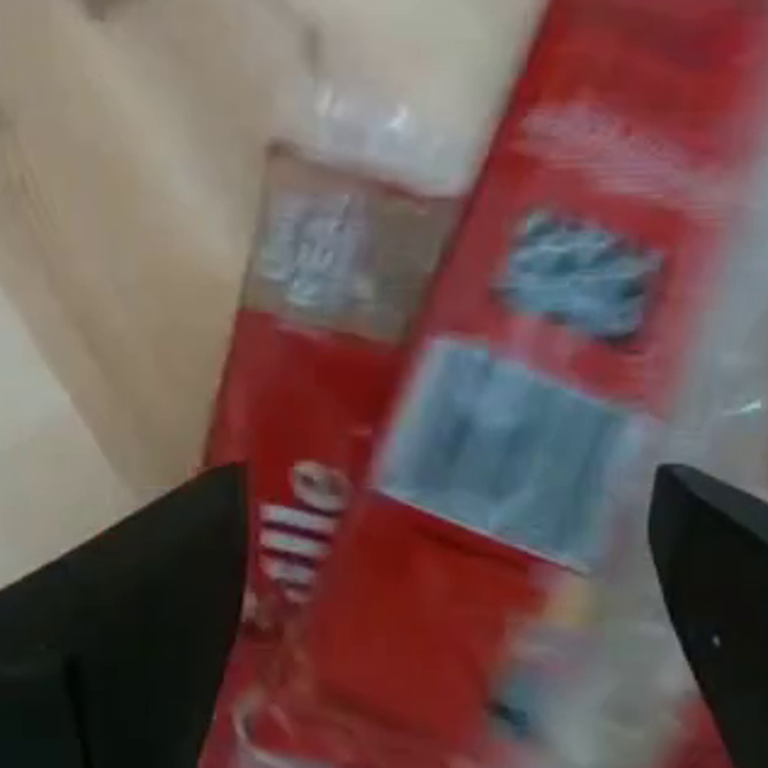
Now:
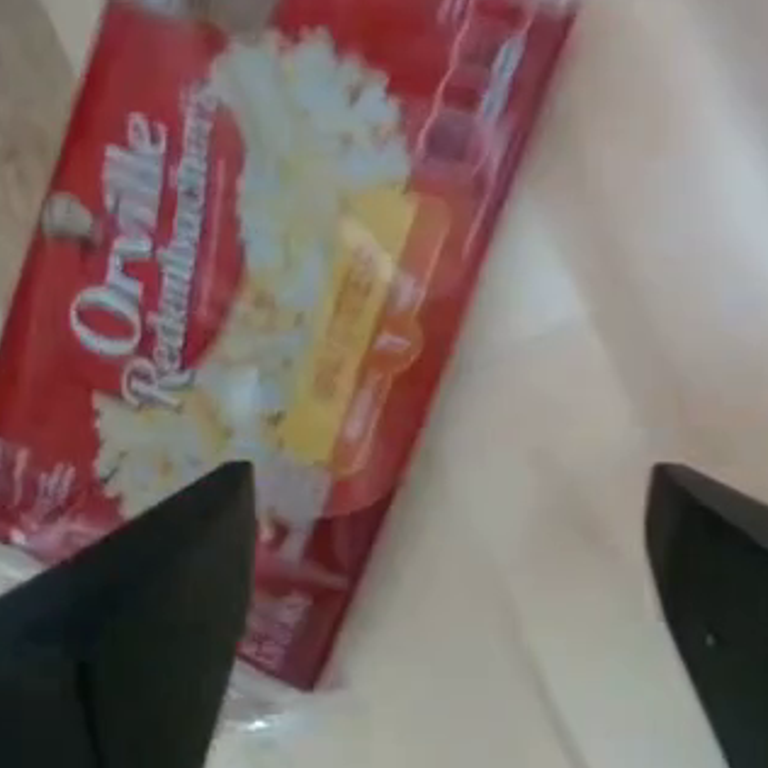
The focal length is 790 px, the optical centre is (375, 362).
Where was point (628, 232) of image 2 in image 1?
[64, 302]
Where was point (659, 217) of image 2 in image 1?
[96, 283]
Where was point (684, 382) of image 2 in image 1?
[141, 461]
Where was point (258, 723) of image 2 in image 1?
out of view
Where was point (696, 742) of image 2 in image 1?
out of view
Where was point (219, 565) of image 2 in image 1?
on the gripper
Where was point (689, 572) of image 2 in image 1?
on the gripper
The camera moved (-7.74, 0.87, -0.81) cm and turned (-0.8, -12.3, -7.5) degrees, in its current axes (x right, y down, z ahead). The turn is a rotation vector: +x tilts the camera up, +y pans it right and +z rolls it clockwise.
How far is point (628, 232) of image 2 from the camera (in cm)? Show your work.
Match in image 1: (64, 302)
Lens distortion: small
With the camera's turn undone = (64, 302) rotated by (0.8, 12.3, 7.5) degrees = (257, 267)
Parallax in x = 257 − 628 = -371 px
Pixels from centre = 257 − 375 = -118 px
Depth = (focal length × move right − pixels from centre × move ahead) / parallax = (790 × (-7.74) − (-118) × (-0.81)) / (-371) = (-6114.6 − 95.58) / (-371) = -6210.18 / (-371) = 16.7 cm
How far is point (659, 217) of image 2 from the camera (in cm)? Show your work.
Match in image 1: (96, 283)
Lens distortion: small
With the camera's turn undone = (96, 283) rotated by (0.8, 12.3, 7.5) degrees = (288, 253)
Parallax in x = 288 − 659 = -371 px
Pixels from centre = 288 − 375 = -87 px
Depth = (focal length × move right − pixels from centre × move ahead) / parallax = (790 × (-7.74) − (-87) × (-0.81)) / (-371) = (-6114.6 − 70.47) / (-371) = -6185.07 / (-371) = 16.7 cm
